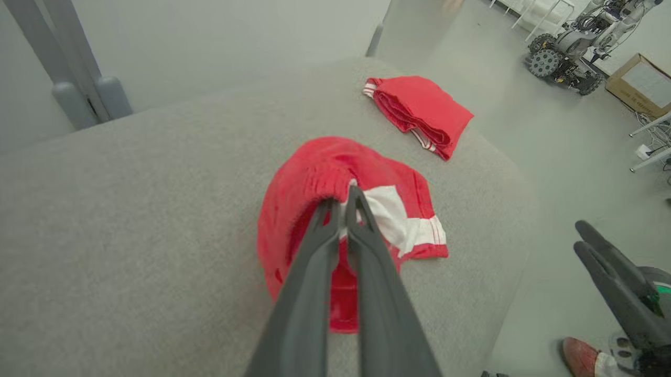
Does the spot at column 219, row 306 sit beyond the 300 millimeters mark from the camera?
No

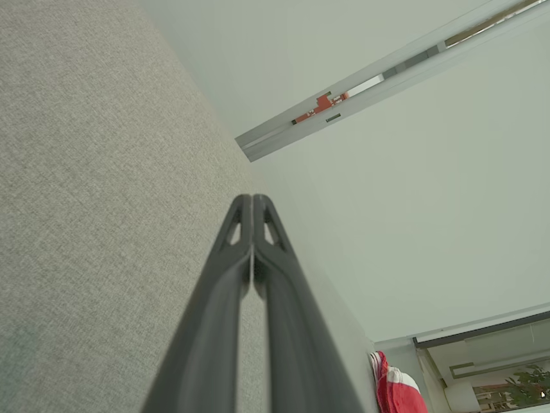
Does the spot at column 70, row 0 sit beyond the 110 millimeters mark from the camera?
Yes

